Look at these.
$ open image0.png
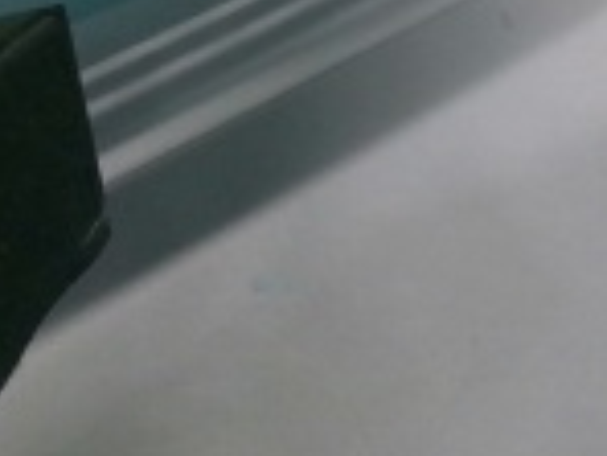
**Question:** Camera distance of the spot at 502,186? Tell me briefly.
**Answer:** The depth is 13.4 centimeters.

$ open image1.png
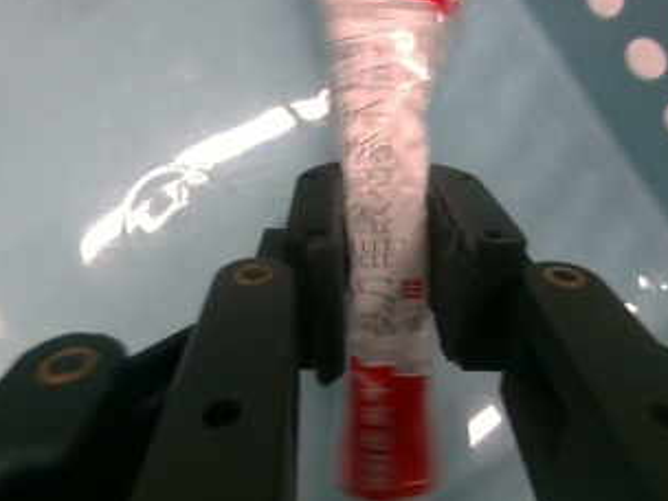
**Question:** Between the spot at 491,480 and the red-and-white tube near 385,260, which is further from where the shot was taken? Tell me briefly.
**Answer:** The spot at 491,480 is further away.

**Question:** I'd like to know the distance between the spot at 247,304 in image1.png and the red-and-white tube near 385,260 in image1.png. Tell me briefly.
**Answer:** 3.0 centimeters

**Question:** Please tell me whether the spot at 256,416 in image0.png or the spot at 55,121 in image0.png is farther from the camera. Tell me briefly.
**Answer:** That's the spot at 256,416 in image0.png.

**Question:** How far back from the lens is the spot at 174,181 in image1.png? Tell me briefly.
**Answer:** Roughly 10.9 centimeters from the viewpoint.

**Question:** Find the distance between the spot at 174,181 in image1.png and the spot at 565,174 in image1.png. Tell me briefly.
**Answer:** About 9.2 centimeters apart.

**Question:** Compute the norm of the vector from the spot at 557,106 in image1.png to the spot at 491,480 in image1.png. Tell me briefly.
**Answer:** Just about 9.2 centimeters.

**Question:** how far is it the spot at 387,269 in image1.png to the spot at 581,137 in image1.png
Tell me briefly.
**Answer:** About 6.3 centimeters apart.

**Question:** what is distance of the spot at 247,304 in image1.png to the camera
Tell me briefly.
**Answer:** Around 7.0 centimeters.

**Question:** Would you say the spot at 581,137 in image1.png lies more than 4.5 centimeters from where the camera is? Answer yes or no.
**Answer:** Yes

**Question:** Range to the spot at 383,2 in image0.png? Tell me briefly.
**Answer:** I'd estimate 14.4 centimeters.

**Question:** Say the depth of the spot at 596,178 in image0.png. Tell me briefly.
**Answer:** Roughly 13.4 centimeters from the viewpoint.

